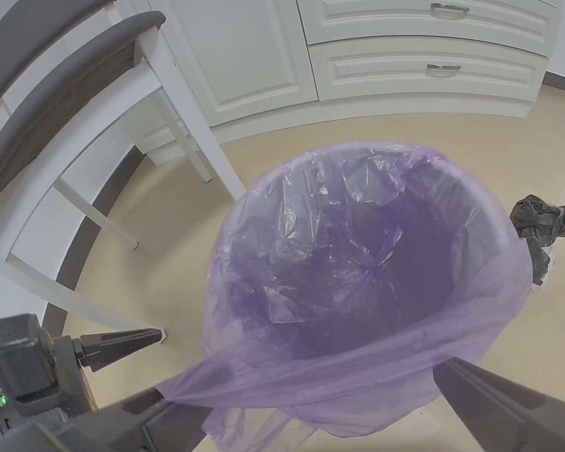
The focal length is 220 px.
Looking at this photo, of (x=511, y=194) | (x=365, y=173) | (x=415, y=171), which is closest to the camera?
(x=415, y=171)

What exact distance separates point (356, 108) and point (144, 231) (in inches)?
32.30

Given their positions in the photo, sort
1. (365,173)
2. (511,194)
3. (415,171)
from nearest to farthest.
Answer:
(415,171) → (365,173) → (511,194)

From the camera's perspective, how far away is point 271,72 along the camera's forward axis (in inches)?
24.31

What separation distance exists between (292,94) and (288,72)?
7.6 cm

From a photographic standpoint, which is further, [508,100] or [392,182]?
[508,100]

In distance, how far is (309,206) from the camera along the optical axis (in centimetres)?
22.6

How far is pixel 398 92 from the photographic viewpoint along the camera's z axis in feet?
1.916

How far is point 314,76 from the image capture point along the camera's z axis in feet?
1.989

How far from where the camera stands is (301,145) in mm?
682

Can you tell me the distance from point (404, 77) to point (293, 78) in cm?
34.3

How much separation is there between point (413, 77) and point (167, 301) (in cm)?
92.2

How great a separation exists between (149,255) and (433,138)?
0.904 m

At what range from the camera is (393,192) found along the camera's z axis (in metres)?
0.194

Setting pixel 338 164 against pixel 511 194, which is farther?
pixel 511 194

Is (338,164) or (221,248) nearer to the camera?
(221,248)

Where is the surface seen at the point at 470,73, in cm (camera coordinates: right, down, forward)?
(54.3, -50.5, 44.6)

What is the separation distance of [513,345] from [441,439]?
19.4cm

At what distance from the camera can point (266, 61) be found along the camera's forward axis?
590 millimetres

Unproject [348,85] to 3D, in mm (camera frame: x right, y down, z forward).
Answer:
(186, -446, 608)

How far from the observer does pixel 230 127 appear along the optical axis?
80.5 centimetres

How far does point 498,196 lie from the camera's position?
1.155 ft

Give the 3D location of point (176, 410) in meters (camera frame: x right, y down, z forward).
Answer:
(-0.037, 0.056, 0.053)
